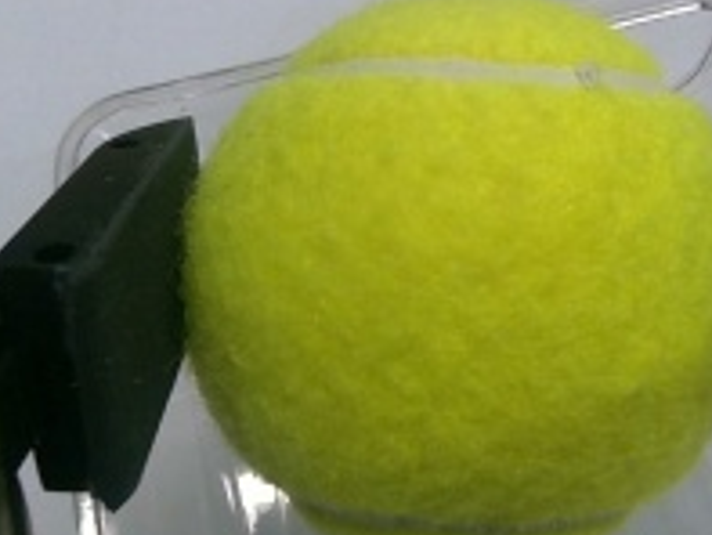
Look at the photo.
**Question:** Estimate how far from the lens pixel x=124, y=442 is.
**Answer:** approximately 8.2 cm

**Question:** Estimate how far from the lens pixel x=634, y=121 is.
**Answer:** approximately 6.4 cm

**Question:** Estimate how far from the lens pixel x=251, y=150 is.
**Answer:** approximately 7.2 cm

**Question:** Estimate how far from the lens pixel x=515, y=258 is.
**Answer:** approximately 6.0 cm

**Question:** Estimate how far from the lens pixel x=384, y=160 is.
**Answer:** approximately 6.2 cm

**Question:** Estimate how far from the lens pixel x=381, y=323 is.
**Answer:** approximately 6.2 cm

